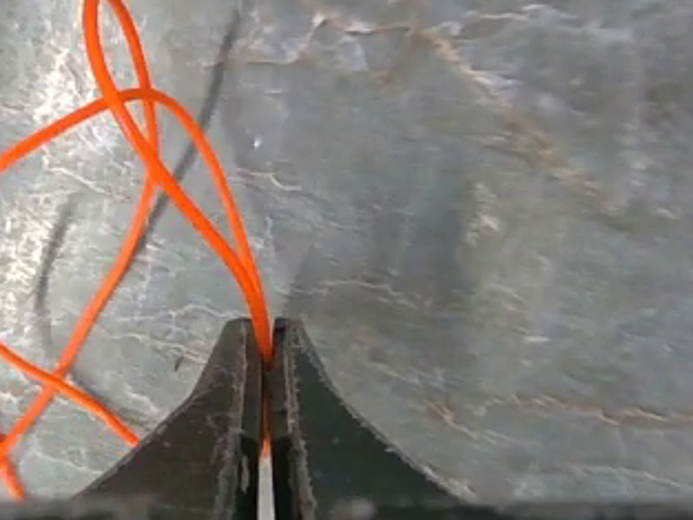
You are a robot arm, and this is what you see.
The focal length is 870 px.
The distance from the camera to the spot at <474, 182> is 16.2 cm.
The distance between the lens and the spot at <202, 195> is 16.4 cm.
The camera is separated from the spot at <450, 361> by 17.0 cm.
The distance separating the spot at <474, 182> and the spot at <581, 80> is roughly 2.6 cm.
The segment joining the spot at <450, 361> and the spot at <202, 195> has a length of 5.7 cm.
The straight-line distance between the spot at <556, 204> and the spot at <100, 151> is 8.6 cm.
